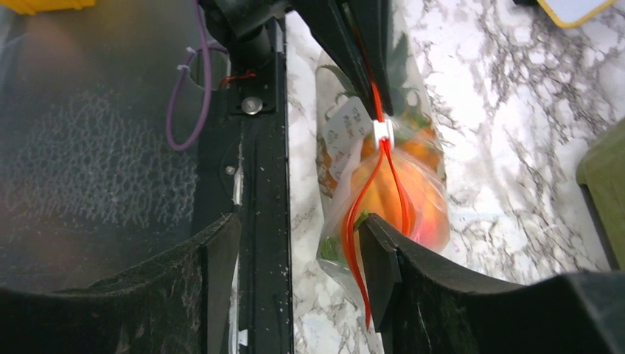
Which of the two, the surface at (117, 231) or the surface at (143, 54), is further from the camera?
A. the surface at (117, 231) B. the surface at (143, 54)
B
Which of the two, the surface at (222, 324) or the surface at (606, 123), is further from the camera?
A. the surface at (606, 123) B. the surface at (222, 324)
A
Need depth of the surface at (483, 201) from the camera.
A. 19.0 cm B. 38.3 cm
B
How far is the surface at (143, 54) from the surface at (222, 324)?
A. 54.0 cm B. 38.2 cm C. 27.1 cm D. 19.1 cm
A
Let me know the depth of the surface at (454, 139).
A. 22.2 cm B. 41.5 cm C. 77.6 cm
B
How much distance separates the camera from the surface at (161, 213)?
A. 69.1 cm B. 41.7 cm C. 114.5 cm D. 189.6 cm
B
